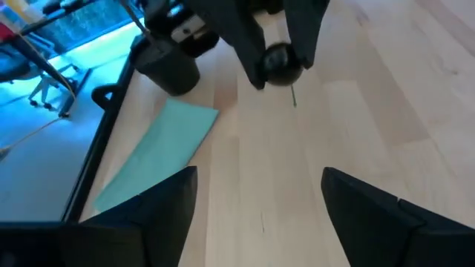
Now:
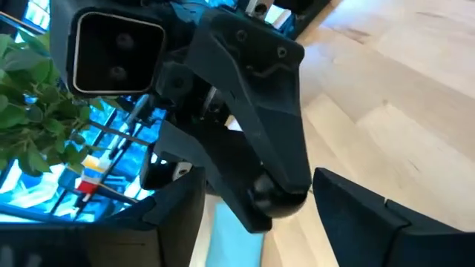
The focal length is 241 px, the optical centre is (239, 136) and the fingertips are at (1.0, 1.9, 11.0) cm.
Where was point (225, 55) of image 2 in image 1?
out of view
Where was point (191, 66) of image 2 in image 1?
out of view
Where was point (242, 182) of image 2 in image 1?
[255, 48]
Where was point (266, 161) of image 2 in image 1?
[293, 37]
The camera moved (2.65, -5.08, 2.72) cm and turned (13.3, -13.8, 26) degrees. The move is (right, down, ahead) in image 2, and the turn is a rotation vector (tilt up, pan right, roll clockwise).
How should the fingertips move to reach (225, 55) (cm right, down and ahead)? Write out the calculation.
In image 1: out of view, so can't triangulate
Depth ≈ 10.6 cm
Right of the camera = (x − centre x) × depth / focal length = (225 − 239) × 10.6 / 241 = -0.6 cm
Down from the camera = (y − centre y) × depth / focal length = (55 − 136) × 10.6 / 241 = -3.6 cm
From the fingertips = (right, down, depth) − fingertips = (-0.6, -3.6, 10.6) − (1.0, 1.9, 11.0) = (-1.6, -5.5, -0.4) cm
Between the fingers? no
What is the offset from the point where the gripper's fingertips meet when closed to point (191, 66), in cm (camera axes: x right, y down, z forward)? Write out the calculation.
In image 1: out of view, so can't triangulate
Depth ≈ 11.8 cm
Right of the camera = (x − centre x) × depth / focal length = (191 − 239) × 11.8 / 241 = -2.4 cm
Down from the camera = (y − centre y) × depth / focal length = (66 − 136) × 11.8 / 241 = -3.4 cm
From the fingertips = (right, down, depth) − fingertips = (-2.4, -3.4, 11.8) − (1.0, 1.9, 11.0) = (-3.4, -5.3, 0.8) cm
Between the fingers? no
